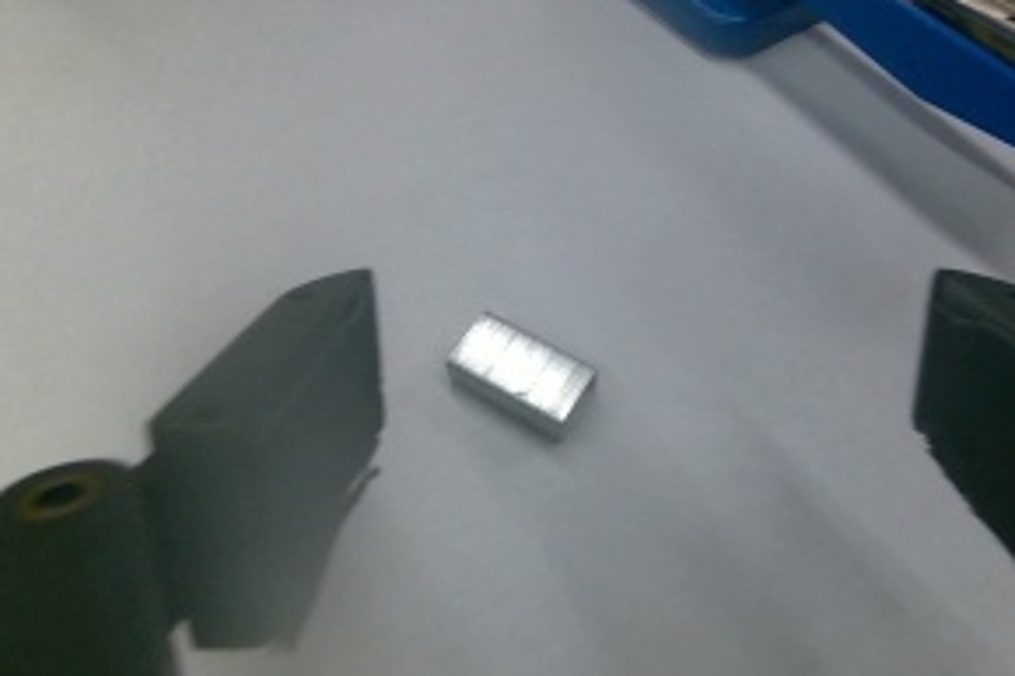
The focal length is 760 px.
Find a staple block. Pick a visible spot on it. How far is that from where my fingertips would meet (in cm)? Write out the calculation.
Where the fingertips would meet: pixel (643, 309), depth: about 11.2 cm
Staple block: pixel (523, 373), depth: about 13.6 cm
Forward = object depth - fingertip depth = 13.6 - 11.2 = 2.4 cm
Right of the fingertips: about -2.0 cm
Down from the fingertips: about 1.3 cm
Straight-line distance = sqrt(forward^2 + right^2 + down^2) = sqrt(2.4^2 + (-2.0)^2 + 1.3^2) = 3.4 cm
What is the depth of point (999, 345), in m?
0.079
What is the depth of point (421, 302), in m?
0.150
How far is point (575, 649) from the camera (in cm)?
11.5
